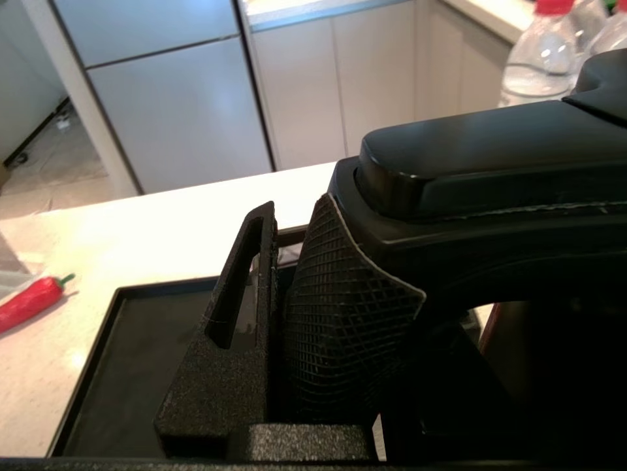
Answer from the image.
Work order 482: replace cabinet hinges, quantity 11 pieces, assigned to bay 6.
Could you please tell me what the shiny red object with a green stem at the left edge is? It looks like a red chili pepper.
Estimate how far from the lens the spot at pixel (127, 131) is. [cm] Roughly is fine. 181
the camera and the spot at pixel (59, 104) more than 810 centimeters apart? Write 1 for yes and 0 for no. 0
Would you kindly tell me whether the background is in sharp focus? No, the background looks somewhat soft and blurry.
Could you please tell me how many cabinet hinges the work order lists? 11 pieces
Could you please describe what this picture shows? A close-up of black gripper parts with a textured pad is seen over a pale countertop, with a black tray, a red pepper, clear bottles and kitchen cabinets around it.
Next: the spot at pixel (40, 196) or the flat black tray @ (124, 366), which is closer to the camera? flat black tray @ (124, 366)
